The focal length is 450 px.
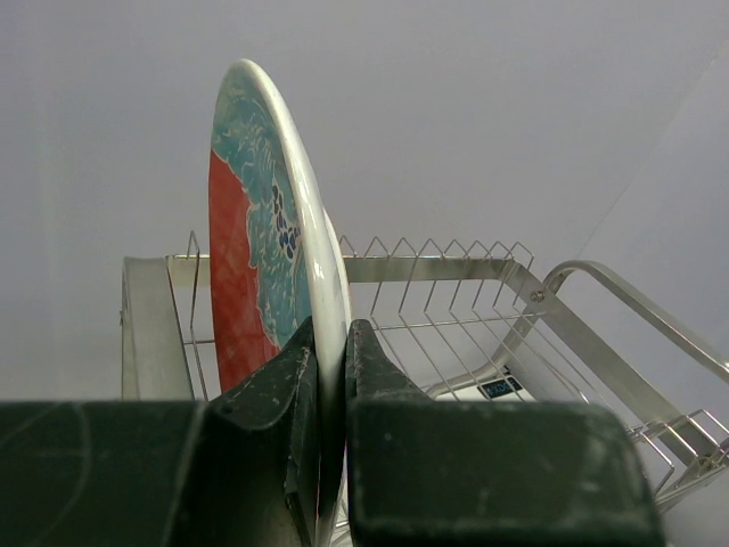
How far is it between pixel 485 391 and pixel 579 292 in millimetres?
259

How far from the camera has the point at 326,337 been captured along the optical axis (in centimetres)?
11.4

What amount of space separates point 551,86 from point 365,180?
0.863ft

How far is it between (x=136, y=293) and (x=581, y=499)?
22.3 cm

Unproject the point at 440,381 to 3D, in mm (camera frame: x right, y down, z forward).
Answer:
(163, 199, 863)

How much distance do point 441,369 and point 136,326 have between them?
28.21 inches

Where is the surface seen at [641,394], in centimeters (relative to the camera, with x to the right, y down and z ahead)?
(24.1, 9.8, 37.2)

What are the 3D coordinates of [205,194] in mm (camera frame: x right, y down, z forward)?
(-134, -75, 399)

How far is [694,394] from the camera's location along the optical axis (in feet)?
2.299

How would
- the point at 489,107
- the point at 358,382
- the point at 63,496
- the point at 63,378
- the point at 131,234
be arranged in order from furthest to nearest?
the point at 489,107 → the point at 63,378 → the point at 131,234 → the point at 358,382 → the point at 63,496

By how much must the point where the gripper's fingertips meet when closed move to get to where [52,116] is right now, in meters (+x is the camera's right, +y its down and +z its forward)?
(-0.207, -0.130, 0.161)

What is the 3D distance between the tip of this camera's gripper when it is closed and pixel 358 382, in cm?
6.0

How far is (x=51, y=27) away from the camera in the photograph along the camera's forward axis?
28.5 centimetres

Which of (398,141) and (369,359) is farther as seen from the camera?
(398,141)

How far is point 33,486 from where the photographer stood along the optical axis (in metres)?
0.031

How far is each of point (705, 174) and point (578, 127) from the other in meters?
0.243

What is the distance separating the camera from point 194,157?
1.233 ft

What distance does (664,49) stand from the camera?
1.929ft

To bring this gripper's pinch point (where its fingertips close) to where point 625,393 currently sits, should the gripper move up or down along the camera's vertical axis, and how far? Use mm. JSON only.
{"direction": "down", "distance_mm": 83}

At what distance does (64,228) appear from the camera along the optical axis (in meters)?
0.357

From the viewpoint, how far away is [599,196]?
29.14 inches

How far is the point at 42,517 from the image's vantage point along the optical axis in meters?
0.029

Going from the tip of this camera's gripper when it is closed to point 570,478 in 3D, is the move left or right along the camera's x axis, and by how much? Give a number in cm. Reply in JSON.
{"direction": "right", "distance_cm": 2.0}

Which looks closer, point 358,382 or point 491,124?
point 358,382

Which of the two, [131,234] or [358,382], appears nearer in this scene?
[358,382]

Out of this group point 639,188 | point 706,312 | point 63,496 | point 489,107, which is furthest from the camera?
point 639,188

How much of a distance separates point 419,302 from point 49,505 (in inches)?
26.37
